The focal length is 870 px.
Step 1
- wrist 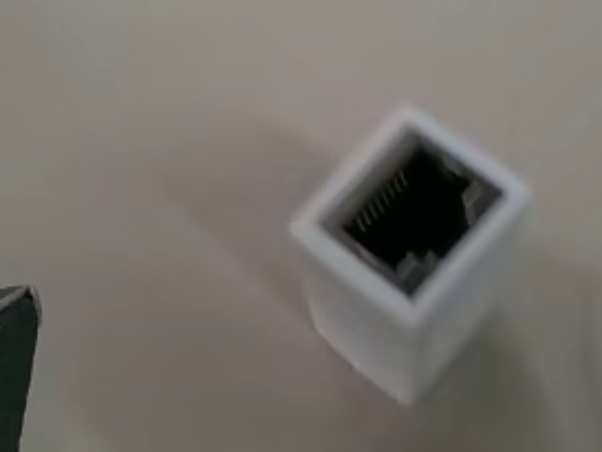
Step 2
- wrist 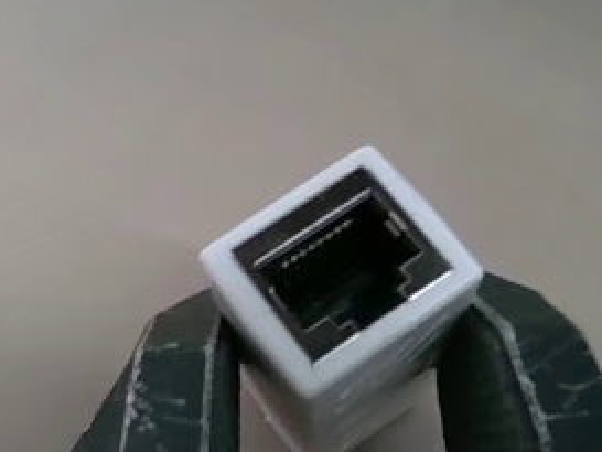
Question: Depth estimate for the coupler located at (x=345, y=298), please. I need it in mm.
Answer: ~101 millimeters

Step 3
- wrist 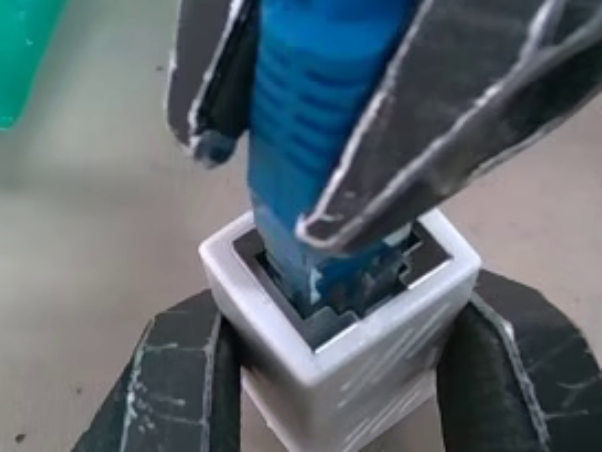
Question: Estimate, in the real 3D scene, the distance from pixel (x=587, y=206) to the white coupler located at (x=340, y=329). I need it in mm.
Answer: ~59 millimeters

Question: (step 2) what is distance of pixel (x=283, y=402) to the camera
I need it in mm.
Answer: ~95 millimeters

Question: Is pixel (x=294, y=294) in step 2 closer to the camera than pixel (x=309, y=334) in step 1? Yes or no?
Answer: Yes

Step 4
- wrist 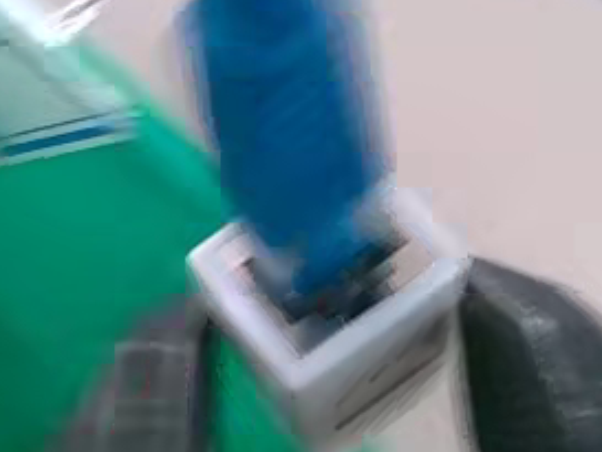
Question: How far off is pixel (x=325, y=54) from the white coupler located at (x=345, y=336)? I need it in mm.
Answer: ~29 millimeters

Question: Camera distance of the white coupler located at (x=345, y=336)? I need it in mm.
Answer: ~84 millimeters

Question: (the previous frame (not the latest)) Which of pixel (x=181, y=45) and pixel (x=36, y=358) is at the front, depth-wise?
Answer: Pixel (x=181, y=45)

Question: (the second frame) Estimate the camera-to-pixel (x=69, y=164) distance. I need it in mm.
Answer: ~145 millimeters

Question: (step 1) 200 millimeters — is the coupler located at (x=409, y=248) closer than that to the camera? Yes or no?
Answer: Yes

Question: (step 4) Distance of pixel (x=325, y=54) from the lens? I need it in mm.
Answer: ~67 millimeters

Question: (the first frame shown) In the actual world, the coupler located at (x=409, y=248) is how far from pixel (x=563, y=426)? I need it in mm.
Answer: ~31 millimeters

